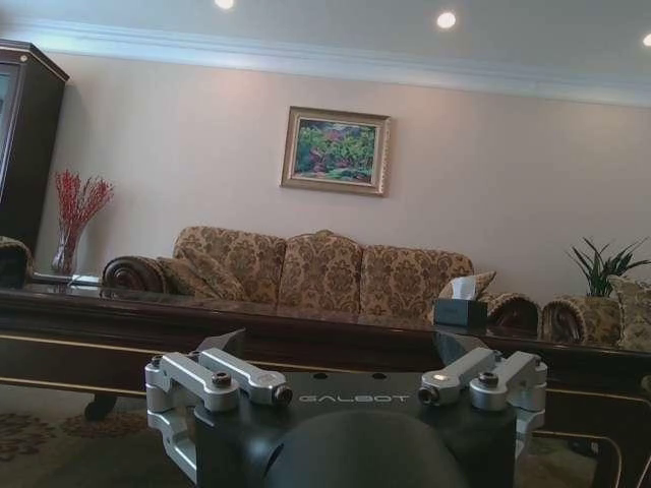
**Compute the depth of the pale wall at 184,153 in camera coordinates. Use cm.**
305 centimetres

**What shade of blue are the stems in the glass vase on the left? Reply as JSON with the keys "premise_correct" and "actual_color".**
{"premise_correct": false, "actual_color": "red"}

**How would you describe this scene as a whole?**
A robot gripper is in the foreground of a formally furnished living room, facing a long dark wooden table with gold trim. Behind the table is a patterned sofa against a pale wall with a picture hung on it. Plants or decorative stems stand toward either side, and recessed ceiling lights are on above.

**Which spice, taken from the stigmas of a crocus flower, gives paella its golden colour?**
Saffron

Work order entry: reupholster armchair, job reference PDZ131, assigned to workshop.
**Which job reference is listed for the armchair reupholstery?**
PDZ131

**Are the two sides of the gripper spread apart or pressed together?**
Spread apart

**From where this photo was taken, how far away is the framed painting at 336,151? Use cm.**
306 centimetres

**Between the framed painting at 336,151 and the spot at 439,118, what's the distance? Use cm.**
86 centimetres

